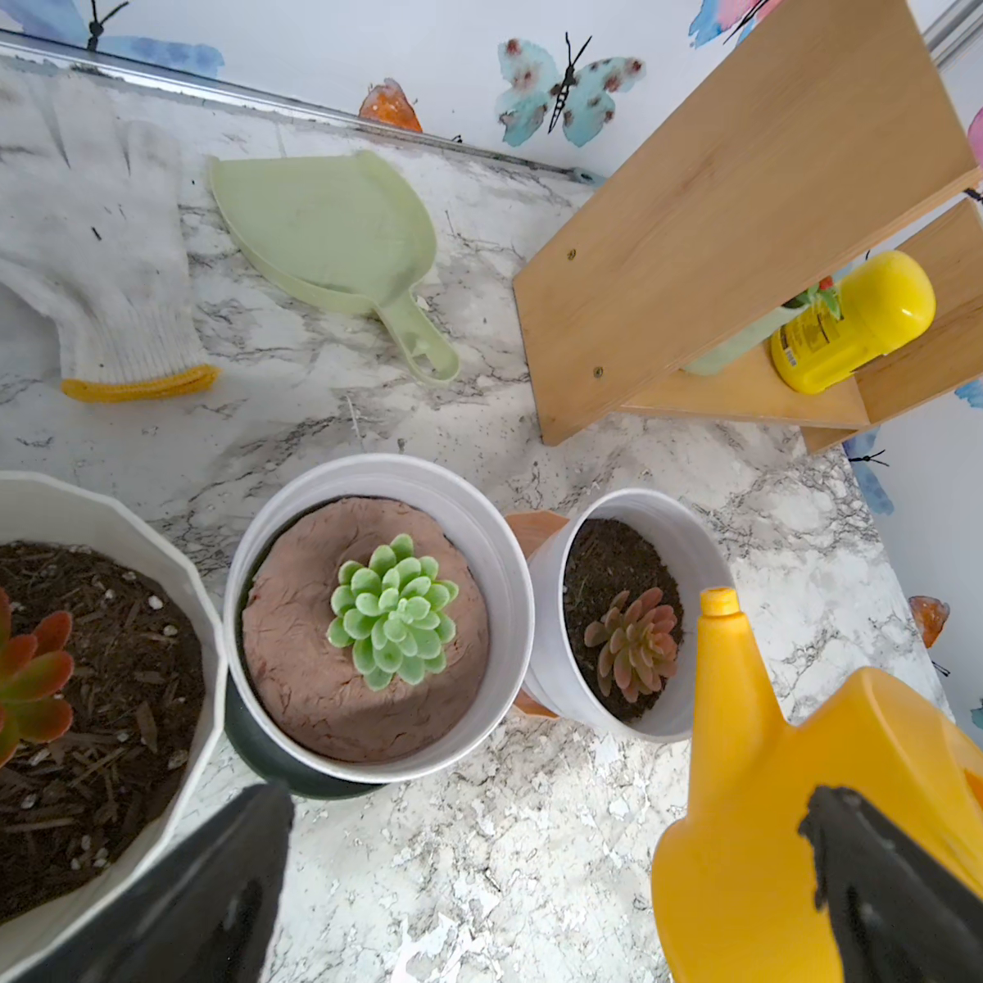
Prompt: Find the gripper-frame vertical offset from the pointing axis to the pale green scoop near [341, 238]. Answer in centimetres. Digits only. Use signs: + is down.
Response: -6.6

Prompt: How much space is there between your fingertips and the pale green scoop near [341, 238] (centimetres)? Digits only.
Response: 41.5

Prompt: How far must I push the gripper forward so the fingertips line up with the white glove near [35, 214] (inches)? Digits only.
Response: 10.9

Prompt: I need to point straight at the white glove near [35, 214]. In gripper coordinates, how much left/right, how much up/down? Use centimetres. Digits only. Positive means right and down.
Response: -28.4, -8.3

